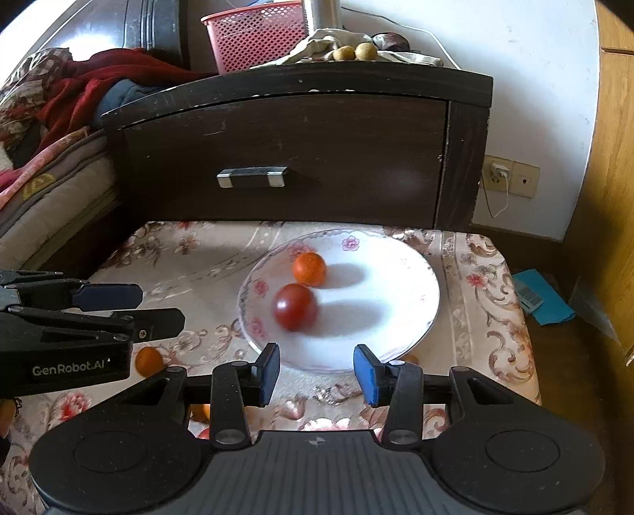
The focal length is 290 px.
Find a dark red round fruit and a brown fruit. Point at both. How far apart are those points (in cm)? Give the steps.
Dark red round fruit: at (293, 303), depth ≈ 24.6 cm
Brown fruit: at (148, 362), depth ≈ 23.3 cm
Gap across the image ≈ 14.9 cm
Depth gap = 24.6 − 23.3 = 1.3 cm
Distance = √(gap across the image² + depth gap²) = √(14.9² + 1.3²) = 15.0 cm
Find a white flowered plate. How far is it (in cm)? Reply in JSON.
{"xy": [379, 294], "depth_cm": 28.8}
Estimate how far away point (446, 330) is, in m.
0.252
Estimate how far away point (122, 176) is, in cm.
39.9
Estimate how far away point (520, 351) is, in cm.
21.8
